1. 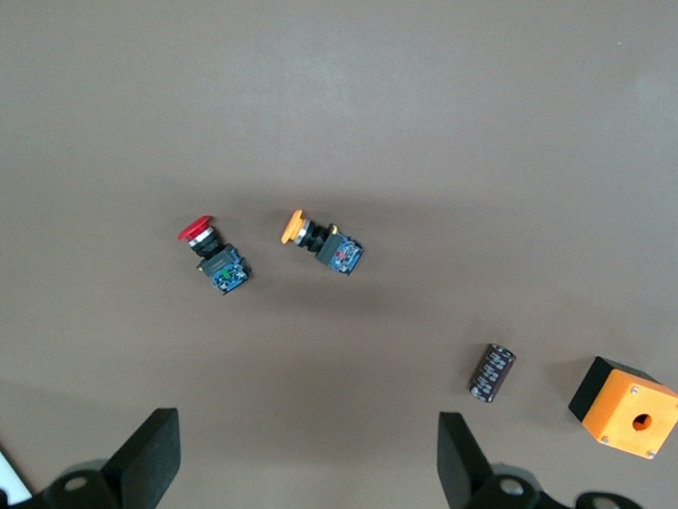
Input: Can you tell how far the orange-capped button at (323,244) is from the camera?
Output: 17.7 inches
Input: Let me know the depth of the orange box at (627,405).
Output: 18.2 inches
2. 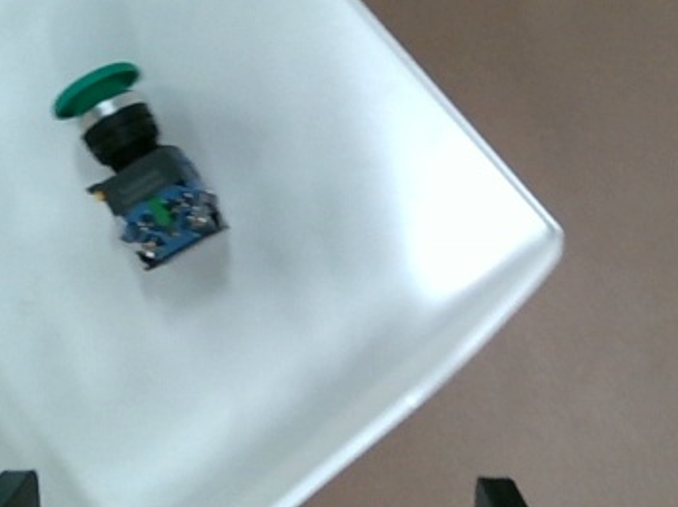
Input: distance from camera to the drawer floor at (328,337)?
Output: 12.4 inches
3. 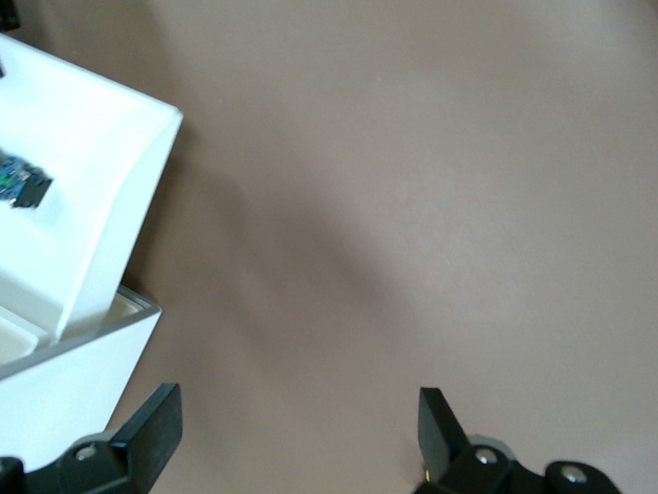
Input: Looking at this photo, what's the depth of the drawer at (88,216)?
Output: 14.8 inches
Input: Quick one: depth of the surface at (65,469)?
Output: 4.0 inches
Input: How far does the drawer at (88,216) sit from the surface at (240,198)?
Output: 5.6 inches
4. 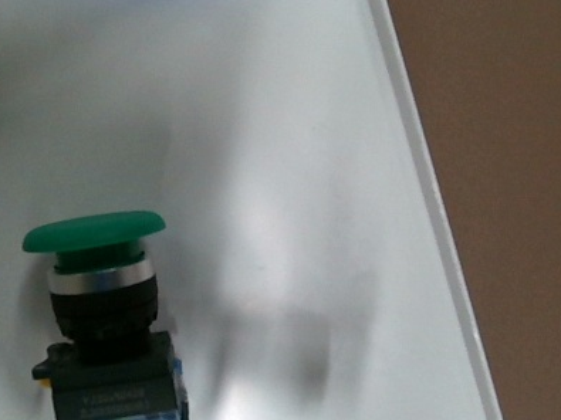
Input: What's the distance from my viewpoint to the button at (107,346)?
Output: 5.7 inches
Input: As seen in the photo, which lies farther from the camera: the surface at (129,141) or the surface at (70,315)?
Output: The surface at (129,141)
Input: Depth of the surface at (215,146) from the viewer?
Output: 7.1 inches
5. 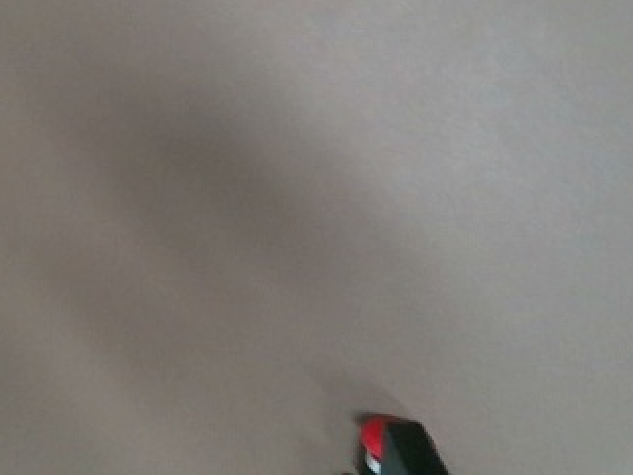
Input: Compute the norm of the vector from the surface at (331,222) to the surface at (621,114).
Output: 5.9 inches
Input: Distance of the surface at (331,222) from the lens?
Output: 16.1 inches
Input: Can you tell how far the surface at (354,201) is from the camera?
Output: 16.0 inches
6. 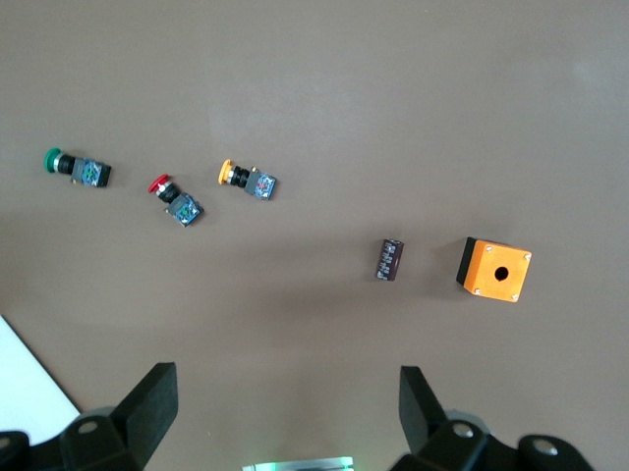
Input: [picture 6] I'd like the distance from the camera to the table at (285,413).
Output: 25.5 inches
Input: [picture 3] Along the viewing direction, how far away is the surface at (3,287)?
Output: 15.2 inches
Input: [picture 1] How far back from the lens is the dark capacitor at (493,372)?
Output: 19.3 inches
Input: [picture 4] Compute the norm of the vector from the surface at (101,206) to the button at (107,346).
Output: 2.0 inches
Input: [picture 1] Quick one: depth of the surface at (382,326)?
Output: 19.6 inches
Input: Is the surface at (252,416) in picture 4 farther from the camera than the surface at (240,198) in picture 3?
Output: No
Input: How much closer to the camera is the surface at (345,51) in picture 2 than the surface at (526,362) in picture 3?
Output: 3.5 inches
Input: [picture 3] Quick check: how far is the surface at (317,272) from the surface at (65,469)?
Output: 12.7 inches
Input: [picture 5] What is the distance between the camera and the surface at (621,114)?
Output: 15.7 inches
